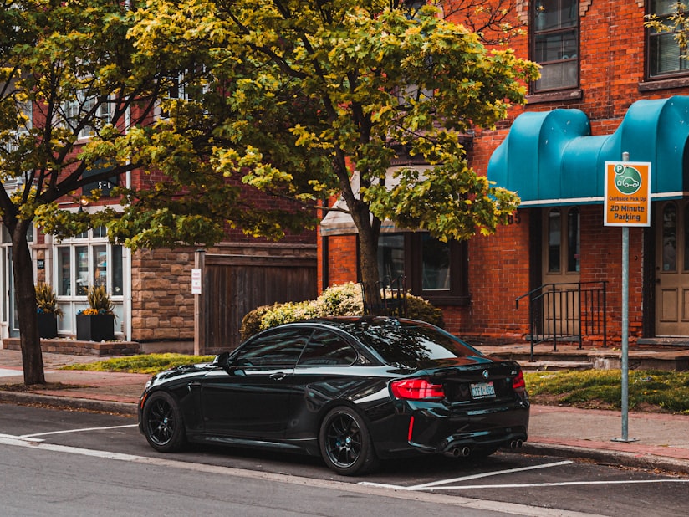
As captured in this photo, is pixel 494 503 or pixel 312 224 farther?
pixel 312 224

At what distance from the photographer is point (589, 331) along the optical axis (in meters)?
18.6

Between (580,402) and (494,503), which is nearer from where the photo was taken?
(494,503)

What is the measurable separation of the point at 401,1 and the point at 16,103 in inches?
262

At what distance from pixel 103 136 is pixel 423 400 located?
27.9ft

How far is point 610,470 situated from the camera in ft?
32.9

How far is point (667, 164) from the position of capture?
17.0 m

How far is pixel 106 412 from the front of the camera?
15.2 meters

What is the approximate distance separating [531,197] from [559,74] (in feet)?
8.40

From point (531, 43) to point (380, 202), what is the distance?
8.28m

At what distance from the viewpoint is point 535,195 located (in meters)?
18.2

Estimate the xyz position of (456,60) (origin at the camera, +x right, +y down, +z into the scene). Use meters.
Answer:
(1.27, -2.25, 11.92)

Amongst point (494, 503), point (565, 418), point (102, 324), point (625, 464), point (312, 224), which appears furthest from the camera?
point (102, 324)

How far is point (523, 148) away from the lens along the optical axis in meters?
18.4

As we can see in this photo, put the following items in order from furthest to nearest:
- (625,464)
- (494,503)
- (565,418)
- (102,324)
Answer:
(102,324) → (565,418) → (625,464) → (494,503)

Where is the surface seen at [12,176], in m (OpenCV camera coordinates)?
(-5.35, -1.33, 16.85)

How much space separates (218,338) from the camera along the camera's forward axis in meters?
24.7

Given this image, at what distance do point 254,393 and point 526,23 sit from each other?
36.1ft

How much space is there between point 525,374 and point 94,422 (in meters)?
6.65

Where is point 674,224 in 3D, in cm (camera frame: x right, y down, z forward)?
(565, -58, 1805)

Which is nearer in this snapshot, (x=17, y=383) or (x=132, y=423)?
(x=132, y=423)

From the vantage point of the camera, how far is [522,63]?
12749mm

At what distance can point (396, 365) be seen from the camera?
9.58 m
